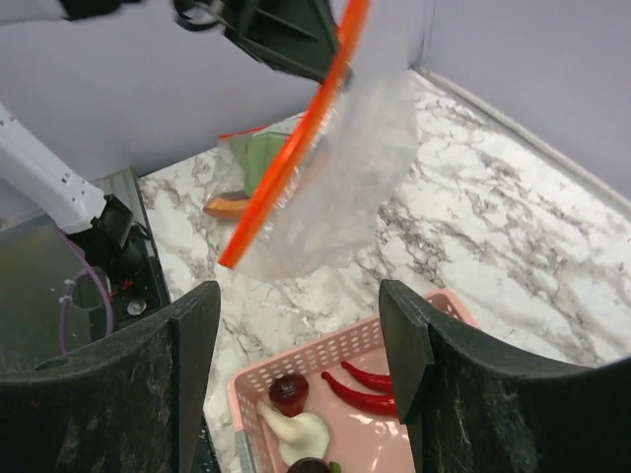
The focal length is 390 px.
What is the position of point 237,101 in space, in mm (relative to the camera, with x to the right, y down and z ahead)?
(-177, -301, 855)

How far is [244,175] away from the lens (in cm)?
72.5

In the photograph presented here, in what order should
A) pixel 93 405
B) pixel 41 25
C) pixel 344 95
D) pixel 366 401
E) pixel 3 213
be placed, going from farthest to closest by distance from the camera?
pixel 3 213 > pixel 41 25 > pixel 366 401 > pixel 344 95 > pixel 93 405

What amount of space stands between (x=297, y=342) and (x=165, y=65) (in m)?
0.581

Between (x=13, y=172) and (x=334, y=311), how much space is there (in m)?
0.448

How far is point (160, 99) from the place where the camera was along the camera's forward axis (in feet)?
2.559

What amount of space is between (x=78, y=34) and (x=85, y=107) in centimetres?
13.2

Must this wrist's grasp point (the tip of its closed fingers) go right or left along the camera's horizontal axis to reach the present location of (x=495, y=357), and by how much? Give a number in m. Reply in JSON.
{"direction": "right", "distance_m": 0.040}

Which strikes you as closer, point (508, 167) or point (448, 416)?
point (448, 416)

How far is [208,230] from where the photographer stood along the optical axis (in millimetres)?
709

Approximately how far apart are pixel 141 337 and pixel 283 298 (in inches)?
20.34

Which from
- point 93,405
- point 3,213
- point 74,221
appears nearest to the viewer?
point 93,405

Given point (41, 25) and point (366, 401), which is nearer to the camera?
point (366, 401)

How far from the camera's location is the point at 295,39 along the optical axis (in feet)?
0.890

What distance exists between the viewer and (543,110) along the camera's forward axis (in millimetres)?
722

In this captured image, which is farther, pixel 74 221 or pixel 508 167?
pixel 508 167

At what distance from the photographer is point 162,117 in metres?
0.809

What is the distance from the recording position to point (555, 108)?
696mm

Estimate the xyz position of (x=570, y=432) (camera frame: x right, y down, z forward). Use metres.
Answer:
(0.030, 0.023, 0.046)

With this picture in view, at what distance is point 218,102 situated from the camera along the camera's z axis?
2.753 feet

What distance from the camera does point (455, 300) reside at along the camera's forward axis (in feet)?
1.542

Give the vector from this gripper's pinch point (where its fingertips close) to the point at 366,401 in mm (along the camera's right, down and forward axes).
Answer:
(65, 177, 314)

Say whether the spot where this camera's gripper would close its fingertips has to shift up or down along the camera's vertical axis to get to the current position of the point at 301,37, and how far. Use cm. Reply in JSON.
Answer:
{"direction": "up", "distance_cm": 15.9}

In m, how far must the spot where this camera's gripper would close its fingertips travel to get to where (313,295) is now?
0.452

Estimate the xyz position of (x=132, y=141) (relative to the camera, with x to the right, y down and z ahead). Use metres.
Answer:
(-0.391, -0.205, 0.815)

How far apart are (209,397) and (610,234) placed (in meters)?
0.644
